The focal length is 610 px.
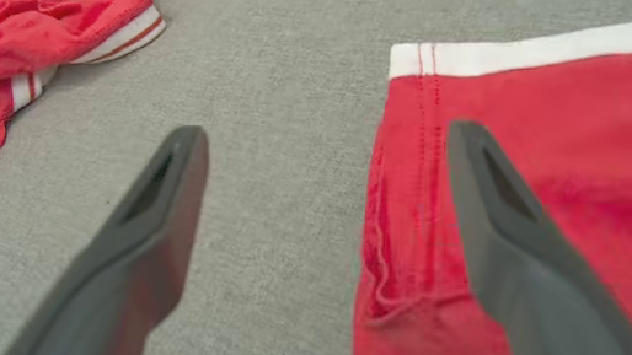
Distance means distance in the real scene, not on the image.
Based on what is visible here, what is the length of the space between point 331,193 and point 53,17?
29.4cm

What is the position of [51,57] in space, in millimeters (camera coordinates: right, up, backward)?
(-167, 75, -371)

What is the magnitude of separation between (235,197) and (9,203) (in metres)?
0.162

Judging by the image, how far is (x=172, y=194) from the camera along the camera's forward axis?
8.9 centimetres

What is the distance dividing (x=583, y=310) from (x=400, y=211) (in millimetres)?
114

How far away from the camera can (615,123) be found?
16.4 cm

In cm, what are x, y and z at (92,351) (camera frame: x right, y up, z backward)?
(-2.4, -1.9, -6.9)

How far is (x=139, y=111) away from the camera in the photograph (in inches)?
13.58

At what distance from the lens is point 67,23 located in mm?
408

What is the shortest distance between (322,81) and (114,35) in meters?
0.159

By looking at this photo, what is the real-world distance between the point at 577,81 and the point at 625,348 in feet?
0.408

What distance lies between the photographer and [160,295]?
8.5cm

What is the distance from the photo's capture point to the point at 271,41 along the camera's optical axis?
1.083 ft

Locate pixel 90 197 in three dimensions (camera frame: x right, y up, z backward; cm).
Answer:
(-11.8, -1.0, -32.0)

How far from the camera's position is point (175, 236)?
3.40 inches

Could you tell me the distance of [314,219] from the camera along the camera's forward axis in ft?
0.821

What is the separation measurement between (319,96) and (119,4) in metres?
0.170

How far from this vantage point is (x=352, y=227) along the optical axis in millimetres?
240
